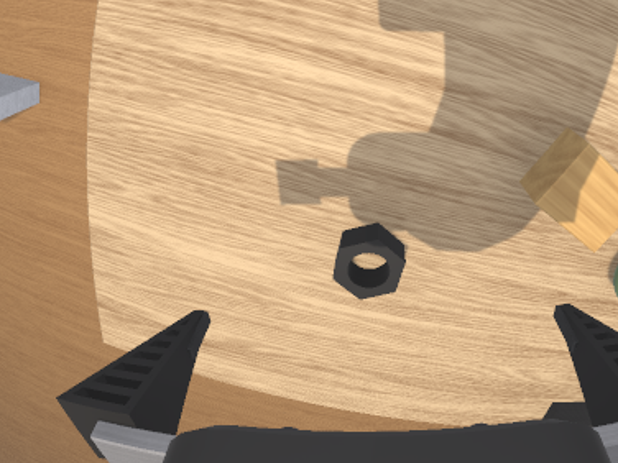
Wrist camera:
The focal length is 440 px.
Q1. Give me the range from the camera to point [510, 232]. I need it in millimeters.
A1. 252 mm

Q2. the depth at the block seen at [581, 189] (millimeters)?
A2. 199 mm

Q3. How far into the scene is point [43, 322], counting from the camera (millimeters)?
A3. 1616 mm

